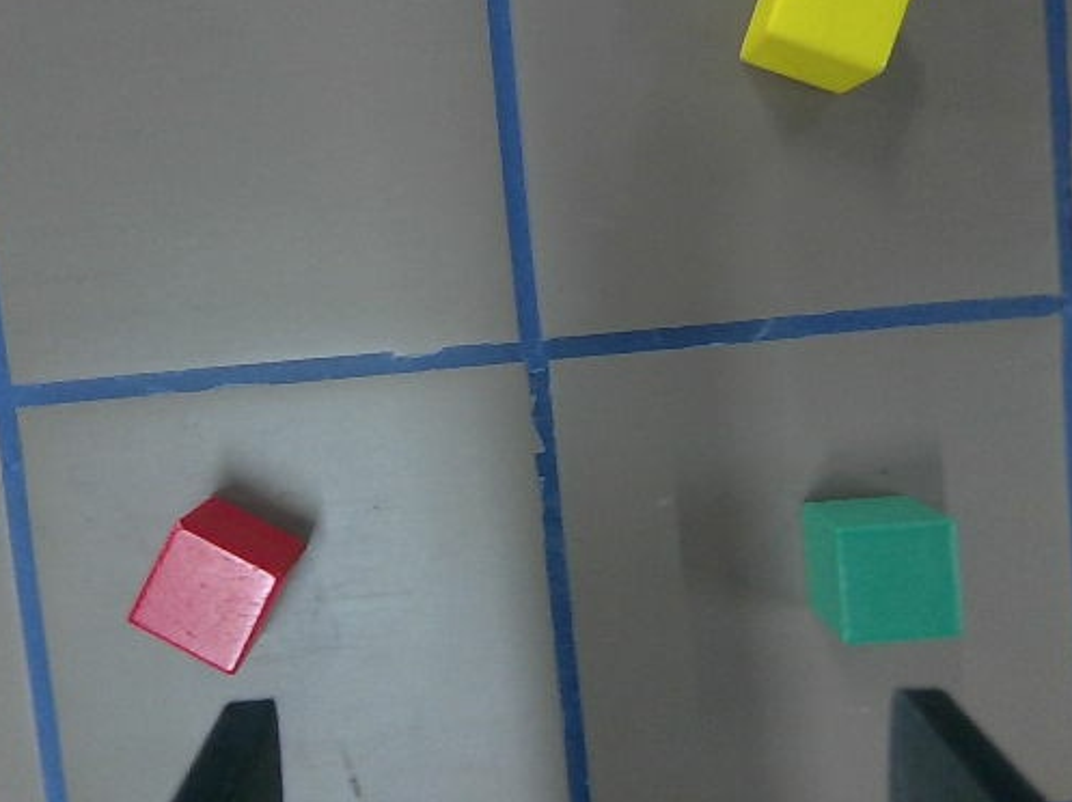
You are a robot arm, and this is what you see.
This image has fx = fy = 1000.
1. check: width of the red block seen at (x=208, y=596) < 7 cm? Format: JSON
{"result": true}
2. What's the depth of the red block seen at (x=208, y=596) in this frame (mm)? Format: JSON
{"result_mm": 399}
